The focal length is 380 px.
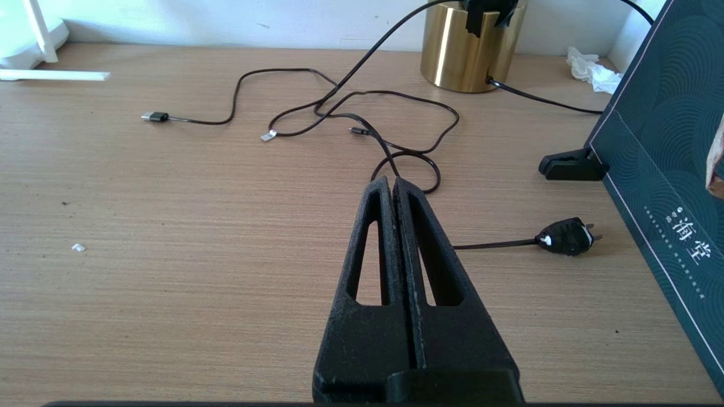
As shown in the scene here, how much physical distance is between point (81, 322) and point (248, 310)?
4.93 inches

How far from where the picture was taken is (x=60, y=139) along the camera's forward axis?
0.433 metres

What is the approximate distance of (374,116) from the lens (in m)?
0.479

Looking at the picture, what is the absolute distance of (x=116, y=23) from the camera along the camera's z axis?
57.0 centimetres

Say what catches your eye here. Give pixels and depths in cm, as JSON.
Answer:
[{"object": "black power plug", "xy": [566, 237], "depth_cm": 34.2}, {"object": "dark patterned box", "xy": [675, 167], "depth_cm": 31.6}]

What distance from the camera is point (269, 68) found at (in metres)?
0.553

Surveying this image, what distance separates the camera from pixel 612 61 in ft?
1.907

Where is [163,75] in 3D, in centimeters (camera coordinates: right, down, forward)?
(-28.1, -18.2, 53.1)

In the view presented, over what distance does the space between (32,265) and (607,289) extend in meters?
0.491

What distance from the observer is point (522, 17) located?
1.521 ft

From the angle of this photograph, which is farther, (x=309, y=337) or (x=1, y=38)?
(x=1, y=38)

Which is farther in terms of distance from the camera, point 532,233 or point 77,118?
point 77,118

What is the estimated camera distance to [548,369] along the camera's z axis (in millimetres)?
273

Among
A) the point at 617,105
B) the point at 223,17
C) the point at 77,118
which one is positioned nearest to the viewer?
the point at 617,105

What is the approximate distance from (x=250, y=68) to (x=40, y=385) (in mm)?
443

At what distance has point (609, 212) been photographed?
384mm

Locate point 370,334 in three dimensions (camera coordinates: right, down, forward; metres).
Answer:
(0.002, 0.026, 0.074)

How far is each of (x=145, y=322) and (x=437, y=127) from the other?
36.5 centimetres
